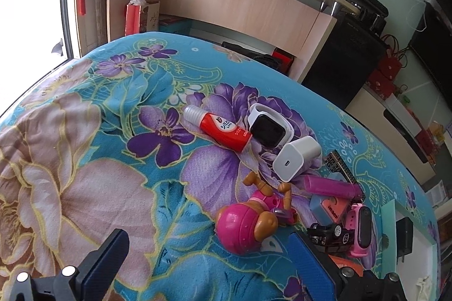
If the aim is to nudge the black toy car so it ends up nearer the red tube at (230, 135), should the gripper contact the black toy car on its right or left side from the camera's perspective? Right.
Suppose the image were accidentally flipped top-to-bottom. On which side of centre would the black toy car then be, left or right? Right.
